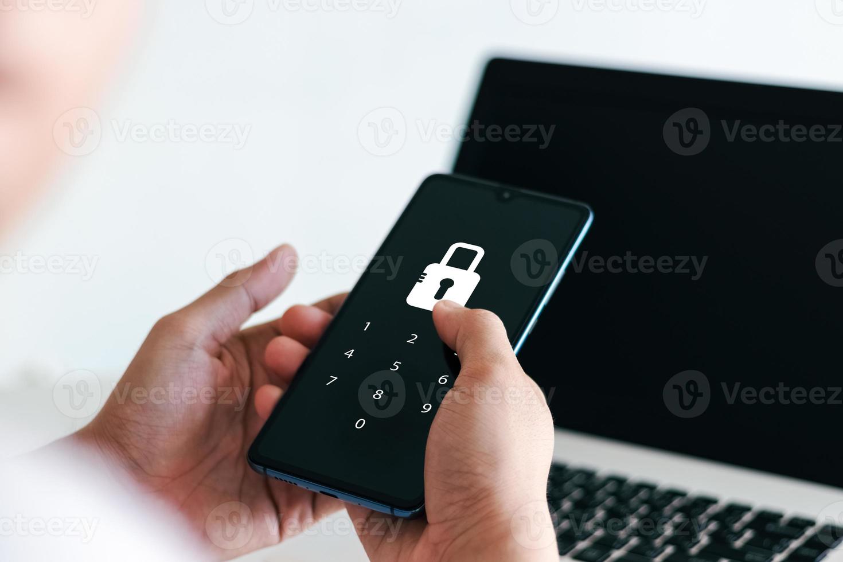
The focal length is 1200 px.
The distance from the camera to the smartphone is 501 mm.
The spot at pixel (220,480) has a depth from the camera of 538 mm.
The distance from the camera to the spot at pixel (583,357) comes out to 551 mm.
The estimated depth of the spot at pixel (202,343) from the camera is 552 mm.
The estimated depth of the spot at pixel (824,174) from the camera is 522 mm.
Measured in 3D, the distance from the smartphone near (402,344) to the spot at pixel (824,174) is 199 mm.
